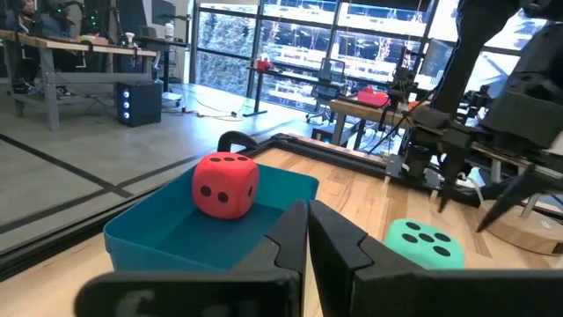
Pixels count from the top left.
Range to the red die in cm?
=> The red die lies at roughly 39.7 cm from the camera.
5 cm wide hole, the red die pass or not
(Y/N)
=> N.
